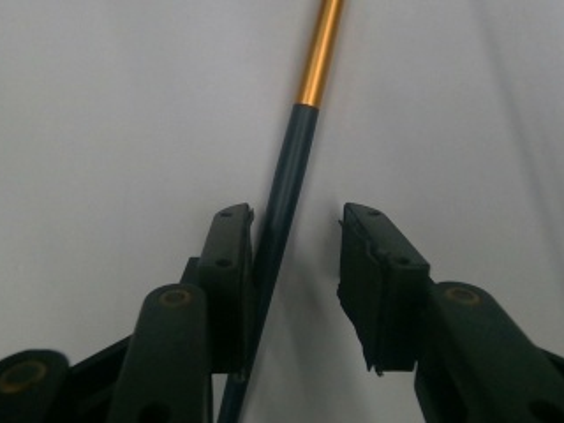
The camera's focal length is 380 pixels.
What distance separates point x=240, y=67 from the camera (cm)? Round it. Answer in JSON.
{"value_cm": 11}

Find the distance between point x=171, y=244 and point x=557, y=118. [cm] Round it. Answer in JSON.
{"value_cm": 12}

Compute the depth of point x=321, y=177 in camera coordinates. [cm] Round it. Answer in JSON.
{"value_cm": 11}

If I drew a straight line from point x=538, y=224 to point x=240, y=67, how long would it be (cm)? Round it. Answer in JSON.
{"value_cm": 10}

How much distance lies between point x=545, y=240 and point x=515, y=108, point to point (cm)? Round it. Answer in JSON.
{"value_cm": 4}

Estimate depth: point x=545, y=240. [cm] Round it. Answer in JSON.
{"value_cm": 11}

